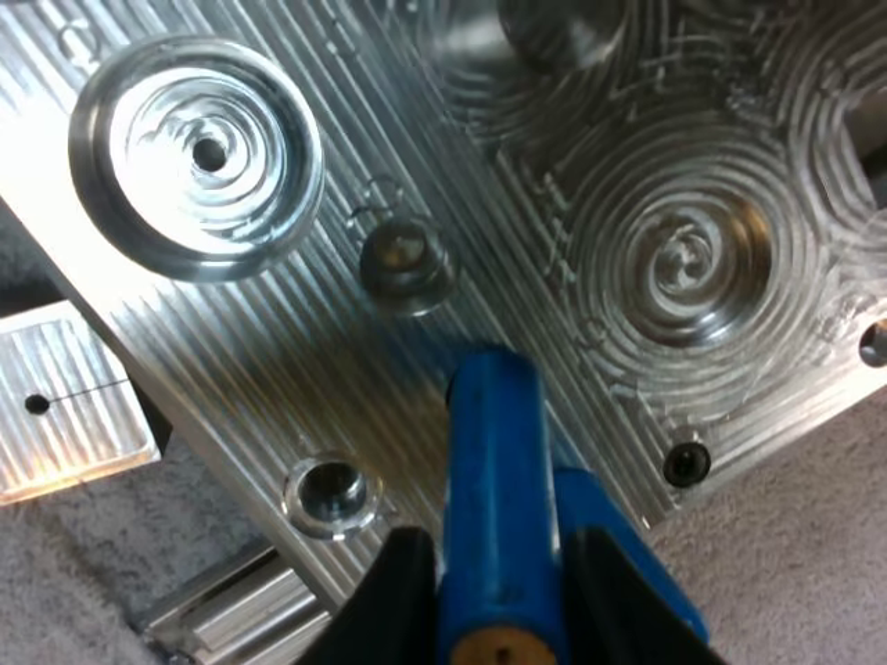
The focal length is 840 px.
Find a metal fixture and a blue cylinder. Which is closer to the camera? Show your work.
Metal fixture: pixel (657, 215), depth ≈ 15.7 cm
Blue cylinder: pixel (501, 525), depth ≈ 10.6 cm
Depths: 10.6 < 15.7
Answer: blue cylinder
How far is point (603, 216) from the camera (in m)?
0.16
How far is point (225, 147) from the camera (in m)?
0.14
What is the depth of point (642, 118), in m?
0.15
